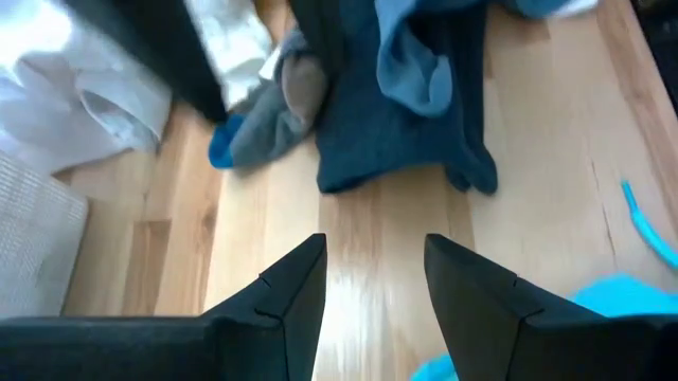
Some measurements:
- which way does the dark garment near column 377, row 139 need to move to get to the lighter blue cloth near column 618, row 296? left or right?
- Right.
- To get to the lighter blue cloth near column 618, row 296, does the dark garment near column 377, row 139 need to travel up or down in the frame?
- Down.
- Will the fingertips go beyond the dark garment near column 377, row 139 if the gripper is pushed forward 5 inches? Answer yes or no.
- Yes.
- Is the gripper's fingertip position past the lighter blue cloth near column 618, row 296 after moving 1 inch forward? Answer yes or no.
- No.
